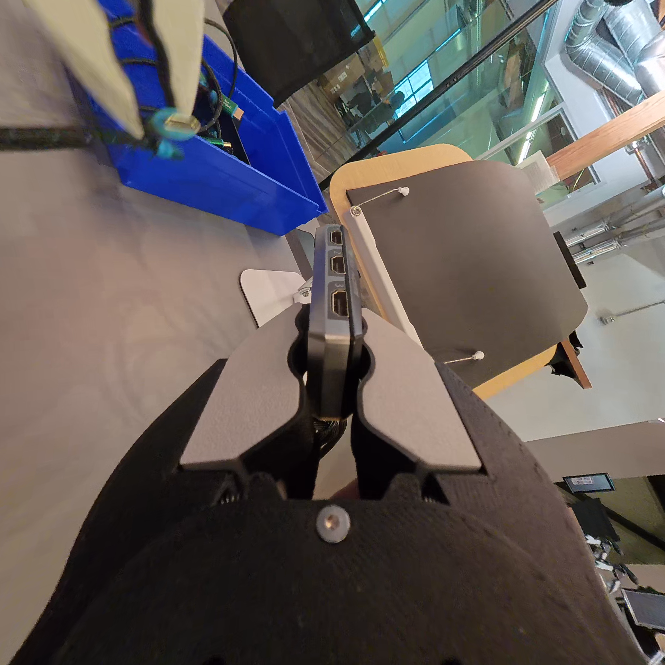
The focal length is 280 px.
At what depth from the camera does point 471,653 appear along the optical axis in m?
0.037

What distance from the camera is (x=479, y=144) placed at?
418.9 cm

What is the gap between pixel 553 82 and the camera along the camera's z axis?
9.842ft

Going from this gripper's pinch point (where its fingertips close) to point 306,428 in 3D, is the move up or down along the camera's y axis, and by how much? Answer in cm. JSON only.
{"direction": "down", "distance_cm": 3.6}

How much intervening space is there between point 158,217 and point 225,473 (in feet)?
1.150

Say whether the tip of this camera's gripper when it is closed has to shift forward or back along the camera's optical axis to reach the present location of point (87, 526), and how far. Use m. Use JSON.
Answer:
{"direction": "back", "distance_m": 0.092}

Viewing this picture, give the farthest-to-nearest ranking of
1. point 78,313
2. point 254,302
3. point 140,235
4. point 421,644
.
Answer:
point 254,302 > point 140,235 > point 78,313 > point 421,644

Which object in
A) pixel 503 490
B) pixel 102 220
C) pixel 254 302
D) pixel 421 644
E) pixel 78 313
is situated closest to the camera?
pixel 421 644

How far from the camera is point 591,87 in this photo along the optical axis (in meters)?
2.850

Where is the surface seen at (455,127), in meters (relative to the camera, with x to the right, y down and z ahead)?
(1.903, -3.162, 4.313)

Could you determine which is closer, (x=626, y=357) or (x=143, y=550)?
(x=143, y=550)

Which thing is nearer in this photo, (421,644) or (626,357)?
(421,644)

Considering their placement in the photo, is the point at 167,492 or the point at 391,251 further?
the point at 391,251

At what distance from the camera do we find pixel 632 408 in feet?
11.684

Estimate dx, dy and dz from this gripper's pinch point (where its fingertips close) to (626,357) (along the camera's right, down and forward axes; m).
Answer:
(3.706, 0.331, 3.375)

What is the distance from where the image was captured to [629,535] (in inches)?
194.69

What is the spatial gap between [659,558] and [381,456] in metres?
8.329

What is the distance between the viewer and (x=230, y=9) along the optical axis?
1024 mm

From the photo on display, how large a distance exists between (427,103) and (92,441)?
195.3 centimetres

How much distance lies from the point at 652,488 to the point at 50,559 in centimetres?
766.2

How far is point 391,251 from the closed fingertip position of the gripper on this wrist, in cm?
23.0

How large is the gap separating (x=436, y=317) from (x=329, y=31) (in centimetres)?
118.2

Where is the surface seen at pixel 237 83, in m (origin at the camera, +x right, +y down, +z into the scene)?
(-0.145, -0.381, 0.426)

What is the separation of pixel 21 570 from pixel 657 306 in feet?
16.923

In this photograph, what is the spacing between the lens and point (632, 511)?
4.889 meters

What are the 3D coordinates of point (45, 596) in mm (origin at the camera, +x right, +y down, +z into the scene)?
(-160, 148, 156)

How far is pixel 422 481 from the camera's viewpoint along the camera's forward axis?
0.203ft
